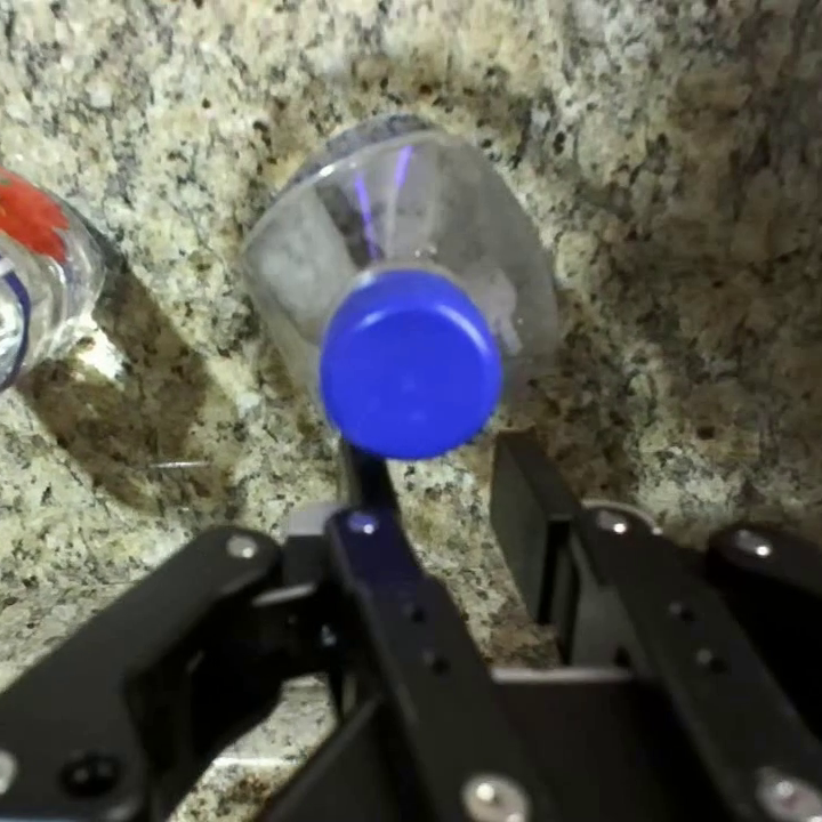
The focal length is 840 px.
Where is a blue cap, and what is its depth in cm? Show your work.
Pixel: (408, 357)
Edge pixels: (320, 364), (500, 364)
Apparent size = 500 - 320 = 180 px
Physical size ≈ 2.9 cm
Depth = focal length * physical size / apparent size = 840 * 2.9 / 180 = 13.5 cm
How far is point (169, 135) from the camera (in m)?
0.299
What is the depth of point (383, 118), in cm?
29.1
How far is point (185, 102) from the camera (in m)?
0.294
